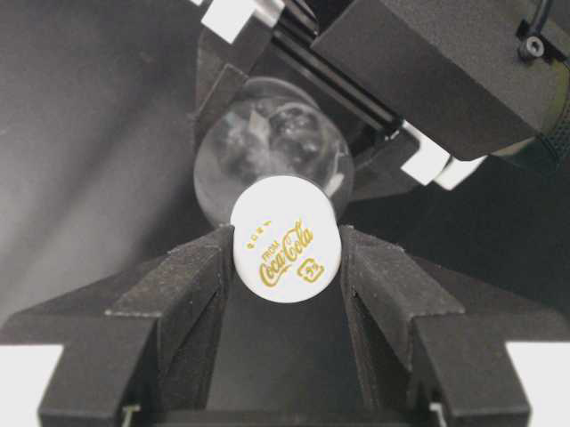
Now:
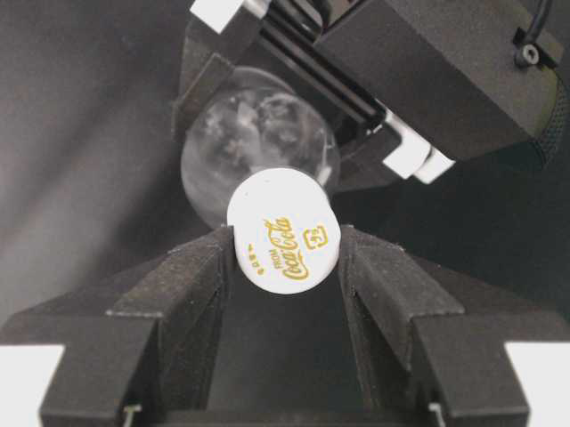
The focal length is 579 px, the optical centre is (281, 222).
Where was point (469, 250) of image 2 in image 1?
[497, 255]
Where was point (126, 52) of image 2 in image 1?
[144, 67]
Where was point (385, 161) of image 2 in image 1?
[403, 167]
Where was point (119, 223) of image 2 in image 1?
[143, 236]
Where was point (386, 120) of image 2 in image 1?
[404, 126]
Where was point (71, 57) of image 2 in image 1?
[92, 74]
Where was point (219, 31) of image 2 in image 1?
[230, 41]
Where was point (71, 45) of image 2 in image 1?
[91, 63]
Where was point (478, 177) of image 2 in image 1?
[504, 180]
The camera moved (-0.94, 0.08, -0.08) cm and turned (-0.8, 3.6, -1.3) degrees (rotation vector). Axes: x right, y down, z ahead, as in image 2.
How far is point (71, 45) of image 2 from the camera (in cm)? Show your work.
Match in image 1: (91, 63)
Lens distortion: small
Corrected for the turn = (91, 63) rotated by (0.8, -3.6, 1.3) degrees = (53, 46)
Parallax in x = 53 - 71 = -18 px
Pixels from centre = 53 - 281 = -228 px
Depth = (focal length × move right - pixels from centre × move ahead) / parallax = (579 × (-0.94) - (-228) × (-0.08)) / (-18) = (-544.26 - 18.24) / (-18) = -562.5 / (-18) = 31.2 cm
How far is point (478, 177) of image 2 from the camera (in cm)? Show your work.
Match in image 1: (504, 180)
Lens distortion: small
Corrected for the turn = (504, 180) rotated by (0.8, -3.6, 1.3) degrees = (464, 177)
Parallax in x = 464 - 478 = -14 px
Pixels from centre = 464 - 281 = 183 px
Depth = (focal length × move right - pixels from centre × move ahead) / parallax = (579 × (-0.94) - 183 × (-0.08)) / (-14) = (-544.26 - (-14.64)) / (-14) = -529.62 / (-14) = 37.8 cm
